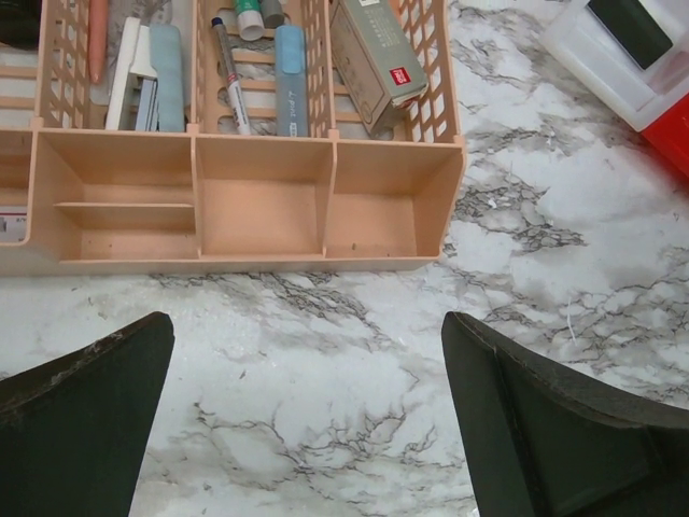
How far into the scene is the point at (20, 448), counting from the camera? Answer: About 7.3 cm.
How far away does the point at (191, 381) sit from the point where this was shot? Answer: It's 31.1 cm away.
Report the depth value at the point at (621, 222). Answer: Its depth is about 41.6 cm.
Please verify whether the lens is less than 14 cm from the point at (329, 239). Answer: no
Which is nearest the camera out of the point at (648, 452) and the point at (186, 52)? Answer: Looks like the point at (648, 452).
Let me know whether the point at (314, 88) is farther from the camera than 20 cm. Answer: yes
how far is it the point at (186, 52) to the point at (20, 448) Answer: About 32.9 cm.
